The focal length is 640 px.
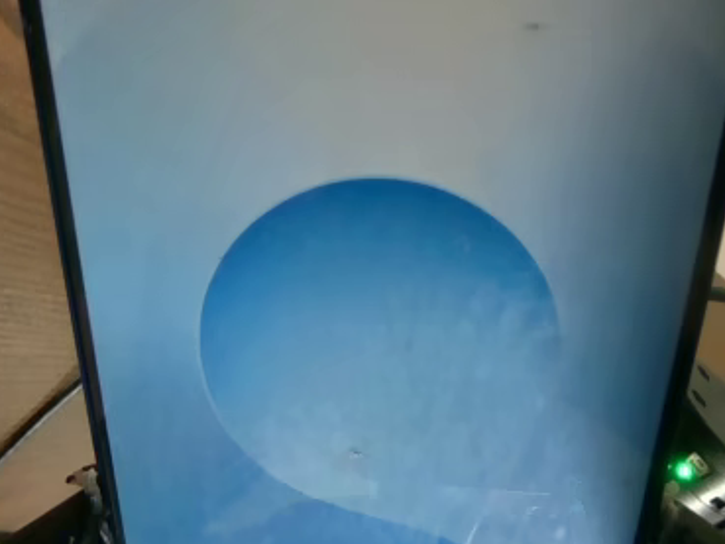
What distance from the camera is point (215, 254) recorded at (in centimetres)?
7.7

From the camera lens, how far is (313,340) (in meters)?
0.079

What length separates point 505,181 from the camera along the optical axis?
72 mm

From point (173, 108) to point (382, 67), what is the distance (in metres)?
0.023

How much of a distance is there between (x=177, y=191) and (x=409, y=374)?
0.035 m

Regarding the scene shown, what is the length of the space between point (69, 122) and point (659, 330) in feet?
0.237

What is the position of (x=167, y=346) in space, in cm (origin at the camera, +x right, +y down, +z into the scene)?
(-2.4, 0.9, 8.0)

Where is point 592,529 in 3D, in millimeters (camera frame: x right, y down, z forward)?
(31, 35, 83)

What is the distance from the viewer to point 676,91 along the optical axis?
0.067m

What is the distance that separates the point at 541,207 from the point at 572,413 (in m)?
0.027

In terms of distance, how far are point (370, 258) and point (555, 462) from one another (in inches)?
1.43

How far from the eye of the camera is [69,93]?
0.236 feet

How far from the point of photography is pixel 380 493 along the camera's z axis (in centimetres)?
8.5

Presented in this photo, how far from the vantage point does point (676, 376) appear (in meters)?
0.077

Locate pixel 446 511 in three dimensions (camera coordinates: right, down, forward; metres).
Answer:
(0.011, 0.033, 0.085)

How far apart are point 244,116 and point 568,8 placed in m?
0.036

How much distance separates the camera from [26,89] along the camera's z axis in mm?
160

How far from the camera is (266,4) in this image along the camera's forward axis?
0.068 meters
